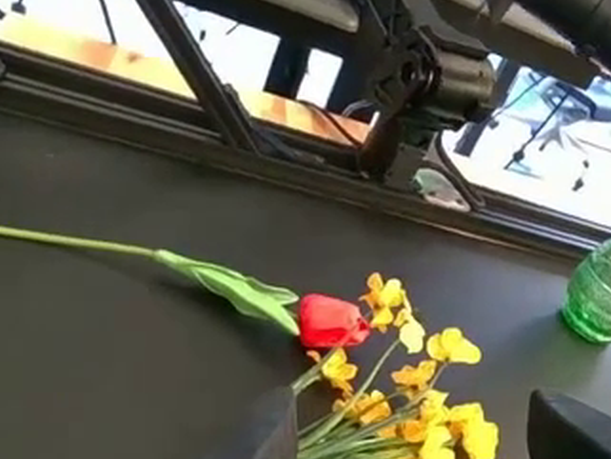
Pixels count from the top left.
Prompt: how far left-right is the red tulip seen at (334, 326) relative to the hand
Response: Left by 1.3 inches

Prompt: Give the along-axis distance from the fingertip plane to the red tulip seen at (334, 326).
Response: 10.0 inches

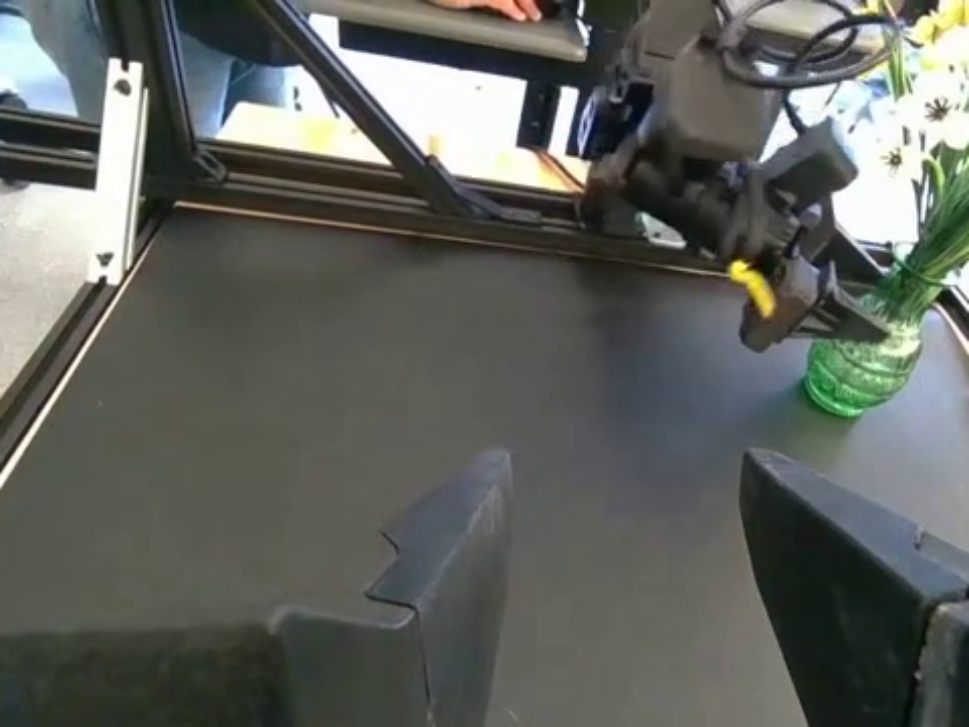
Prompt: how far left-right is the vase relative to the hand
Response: Right by 7.7 inches

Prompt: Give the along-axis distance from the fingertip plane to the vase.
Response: 14.2 inches

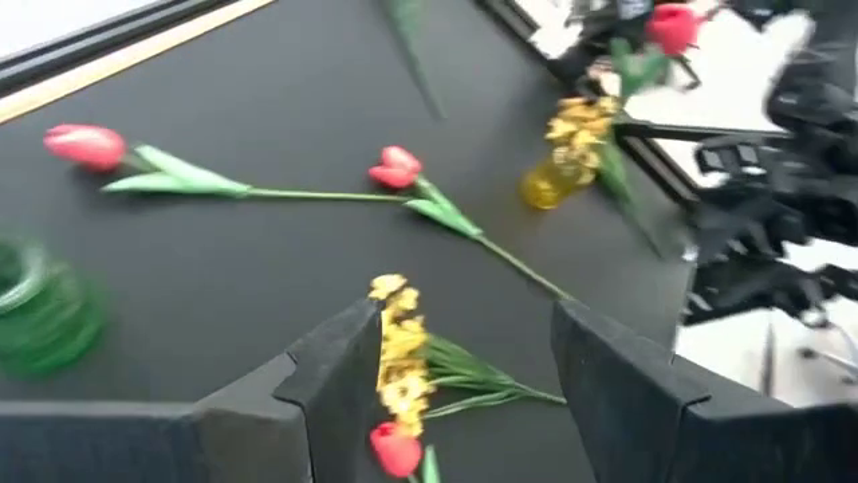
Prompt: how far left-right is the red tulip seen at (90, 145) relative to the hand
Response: Left by 11.6 inches

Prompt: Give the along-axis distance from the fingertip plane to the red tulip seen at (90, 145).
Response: 10.5 inches

